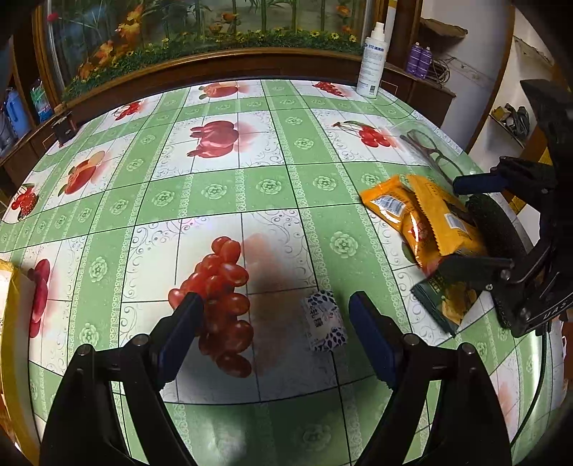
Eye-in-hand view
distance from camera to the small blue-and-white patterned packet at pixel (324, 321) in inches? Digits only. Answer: 4.5
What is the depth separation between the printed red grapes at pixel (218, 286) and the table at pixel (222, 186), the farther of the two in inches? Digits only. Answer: 2.1
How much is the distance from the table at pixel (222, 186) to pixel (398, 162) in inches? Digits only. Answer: 8.1
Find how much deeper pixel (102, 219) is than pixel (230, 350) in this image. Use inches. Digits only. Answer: 2.1
